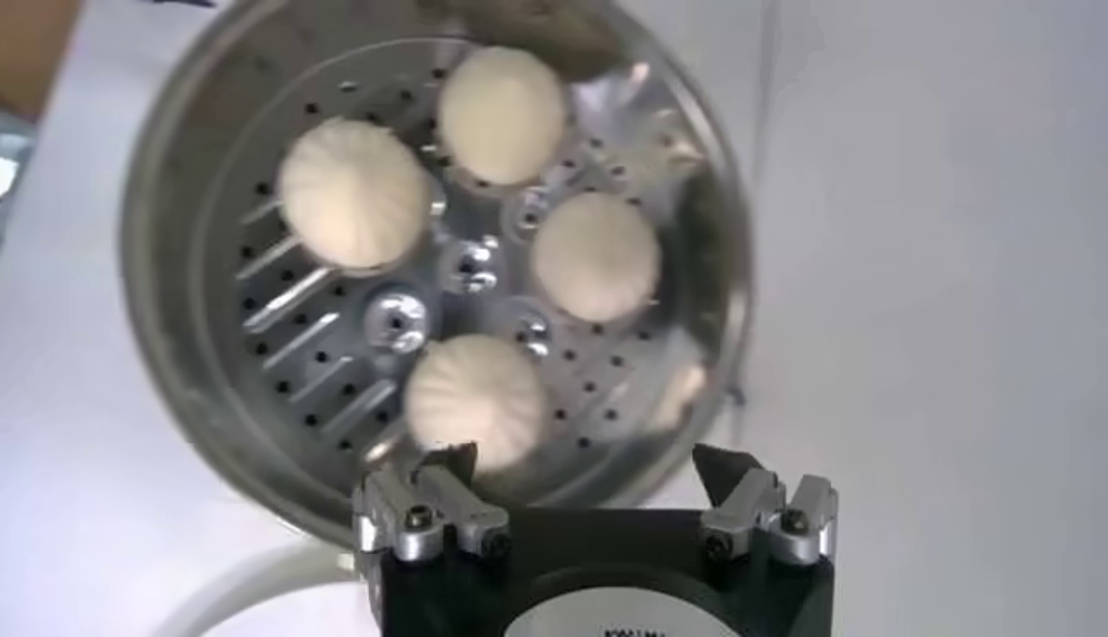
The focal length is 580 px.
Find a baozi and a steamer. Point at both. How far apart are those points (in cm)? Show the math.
Baozi: at (594, 255), depth ≈ 32.4 cm
Steamer: at (172, 310), depth ≈ 24.8 cm
Gap across the image ≈ 19.1 cm
Depth gap = 32.4 − 24.8 = 7.6 cm
Straight-line distance = √(gap across the image² + depth gap²) = √(19.1² + 7.6²) = 20.6 cm
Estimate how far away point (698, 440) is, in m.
0.29
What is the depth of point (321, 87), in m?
0.32
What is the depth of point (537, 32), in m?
0.32
